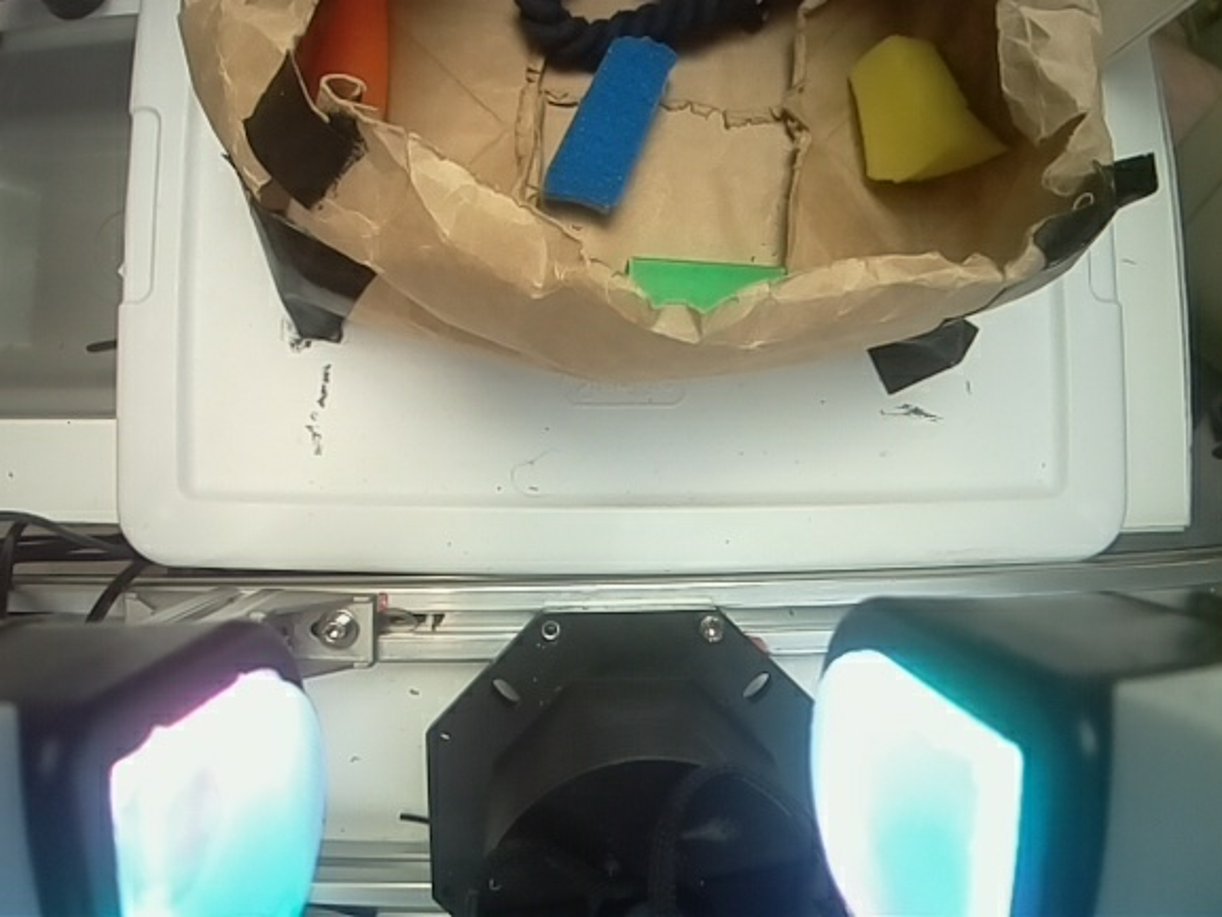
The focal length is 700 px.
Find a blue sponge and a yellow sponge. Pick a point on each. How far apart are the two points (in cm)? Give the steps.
Blue sponge: pixel (604, 142), depth ≈ 26.3 cm
Yellow sponge: pixel (920, 128), depth ≈ 24.6 cm
Gap across the image ≈ 11.4 cm
Depth gap = 26.3 - 24.6 = 1.7 cm
Total distance = √(gap across the image² + depth gap²) = √(11.4² + 1.7²) = 11.5 cm
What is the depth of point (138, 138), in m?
0.287
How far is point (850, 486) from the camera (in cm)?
27.9
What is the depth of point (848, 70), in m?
0.277
